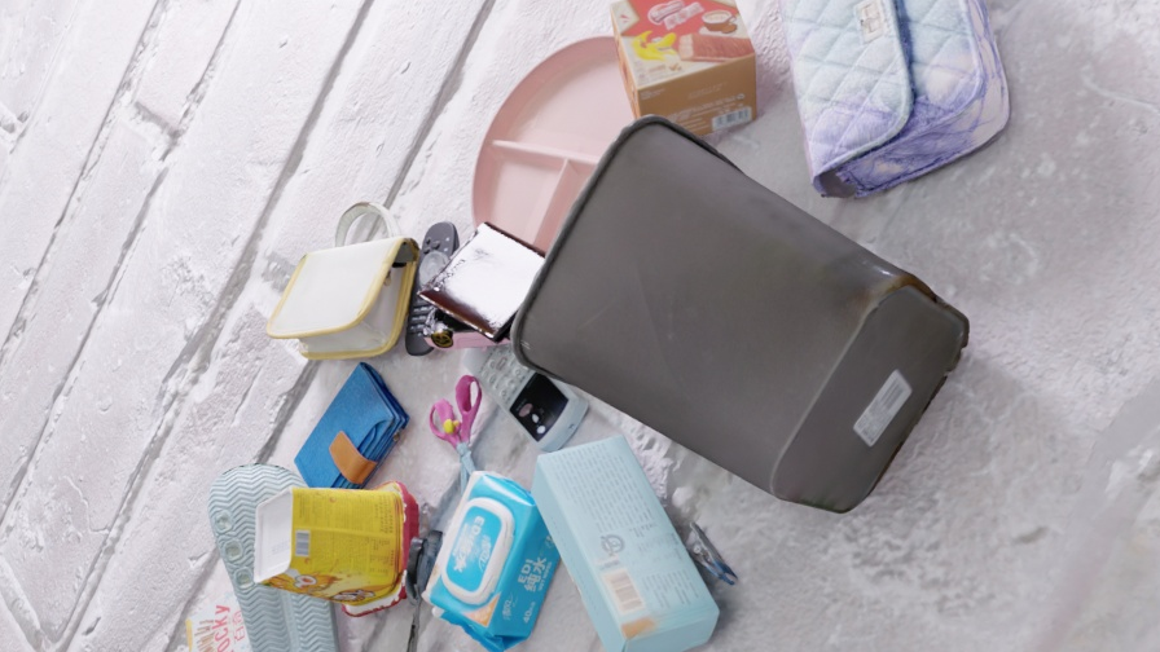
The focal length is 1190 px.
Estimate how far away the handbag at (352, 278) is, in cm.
121.9
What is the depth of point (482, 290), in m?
1.026
